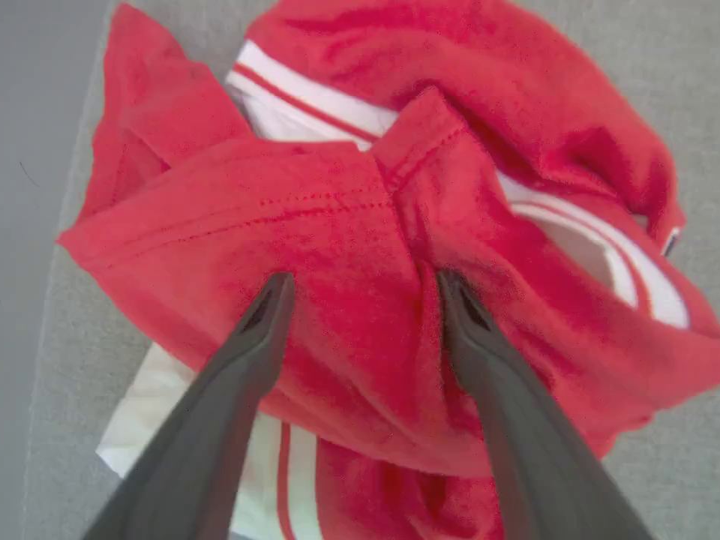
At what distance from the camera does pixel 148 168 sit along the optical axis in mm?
132

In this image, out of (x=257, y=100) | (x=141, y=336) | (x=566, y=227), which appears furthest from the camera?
(x=141, y=336)

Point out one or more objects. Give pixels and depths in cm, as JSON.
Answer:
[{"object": "white sleeve", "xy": [144, 408], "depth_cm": 12.8}]

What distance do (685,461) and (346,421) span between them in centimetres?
12.7

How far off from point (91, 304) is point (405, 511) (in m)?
0.15

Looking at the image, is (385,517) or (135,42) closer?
(385,517)

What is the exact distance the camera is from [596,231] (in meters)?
0.10

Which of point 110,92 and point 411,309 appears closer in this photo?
point 411,309

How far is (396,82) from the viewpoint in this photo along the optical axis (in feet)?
0.37

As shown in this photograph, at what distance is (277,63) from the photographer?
120 millimetres

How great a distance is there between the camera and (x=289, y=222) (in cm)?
10.4

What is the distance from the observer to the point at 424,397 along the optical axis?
0.10 metres

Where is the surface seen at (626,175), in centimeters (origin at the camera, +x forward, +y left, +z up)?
(10.1, -7.5, 2.7)

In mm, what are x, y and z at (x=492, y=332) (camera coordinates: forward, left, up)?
(83, -30, -14)

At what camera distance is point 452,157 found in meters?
0.10

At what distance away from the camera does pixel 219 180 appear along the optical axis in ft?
0.35

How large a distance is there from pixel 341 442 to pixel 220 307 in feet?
0.17

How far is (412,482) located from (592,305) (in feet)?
0.24
